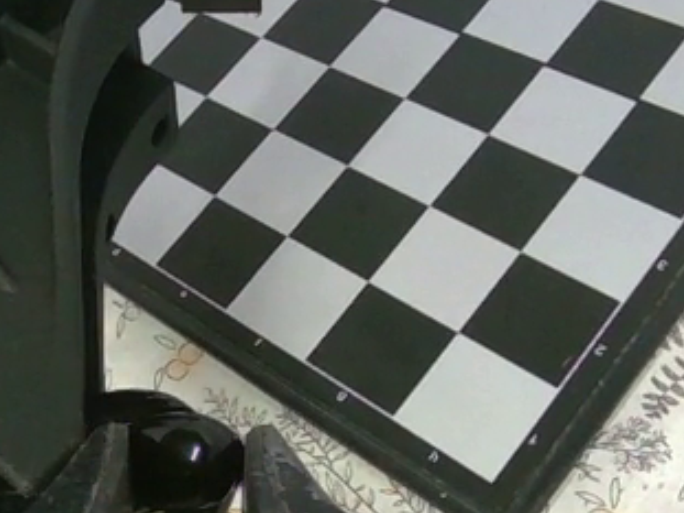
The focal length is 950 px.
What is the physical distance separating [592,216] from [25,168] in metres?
0.210

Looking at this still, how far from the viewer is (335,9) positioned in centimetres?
40.0

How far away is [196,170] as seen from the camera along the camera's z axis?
36.6 centimetres

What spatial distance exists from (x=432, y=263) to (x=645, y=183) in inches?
2.89

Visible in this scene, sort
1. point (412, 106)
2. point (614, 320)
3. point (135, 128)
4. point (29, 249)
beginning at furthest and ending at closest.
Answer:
1. point (412, 106)
2. point (614, 320)
3. point (135, 128)
4. point (29, 249)

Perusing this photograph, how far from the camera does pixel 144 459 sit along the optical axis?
0.147m

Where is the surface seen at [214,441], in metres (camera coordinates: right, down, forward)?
(-0.021, 0.030, 0.153)

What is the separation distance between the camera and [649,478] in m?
0.300

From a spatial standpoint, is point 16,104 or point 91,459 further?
point 16,104

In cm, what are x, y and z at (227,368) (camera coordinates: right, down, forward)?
(-4.2, 4.1, 34.1)

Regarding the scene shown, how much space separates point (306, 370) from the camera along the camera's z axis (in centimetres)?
31.4

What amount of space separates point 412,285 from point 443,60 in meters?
0.098

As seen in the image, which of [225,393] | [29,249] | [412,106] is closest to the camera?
[29,249]

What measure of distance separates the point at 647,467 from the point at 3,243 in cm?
21.8

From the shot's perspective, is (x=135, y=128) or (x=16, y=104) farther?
(x=135, y=128)

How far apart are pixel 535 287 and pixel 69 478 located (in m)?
0.226

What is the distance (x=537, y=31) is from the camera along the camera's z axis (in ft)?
1.233

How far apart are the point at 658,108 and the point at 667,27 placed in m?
0.037

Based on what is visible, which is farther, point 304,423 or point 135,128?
point 304,423

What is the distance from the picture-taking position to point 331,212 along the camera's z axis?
1.135ft

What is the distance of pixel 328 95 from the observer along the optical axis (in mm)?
375

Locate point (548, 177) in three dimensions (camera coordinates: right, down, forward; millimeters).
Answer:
(68, -26, 340)

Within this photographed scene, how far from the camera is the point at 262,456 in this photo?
0.125 metres
